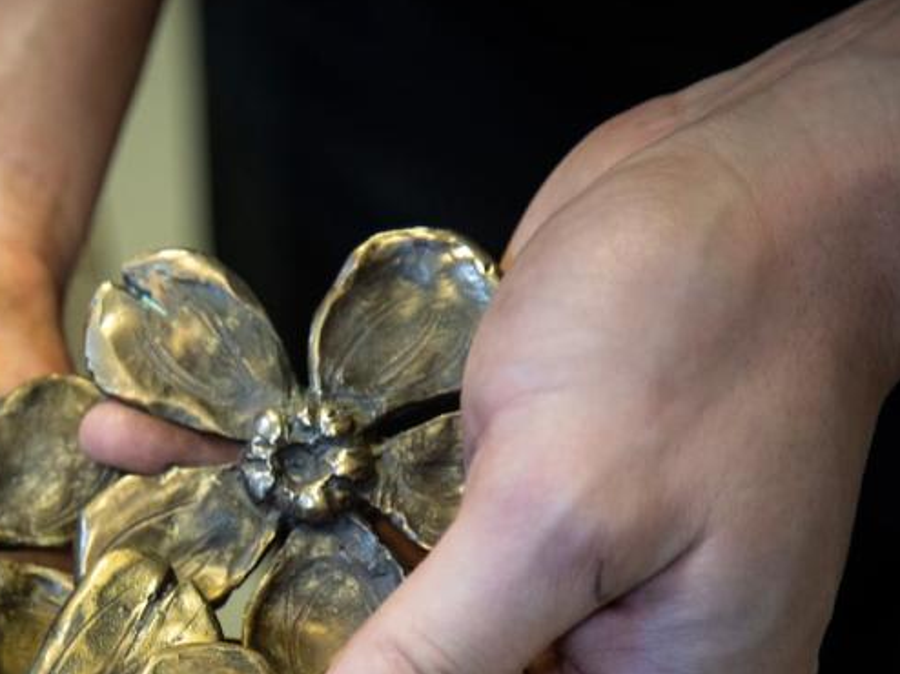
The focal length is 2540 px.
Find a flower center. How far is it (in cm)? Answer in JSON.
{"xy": [308, 459], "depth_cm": 45.4}
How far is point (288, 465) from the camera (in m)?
0.46
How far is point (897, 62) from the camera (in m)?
0.41
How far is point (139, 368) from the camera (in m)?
0.46
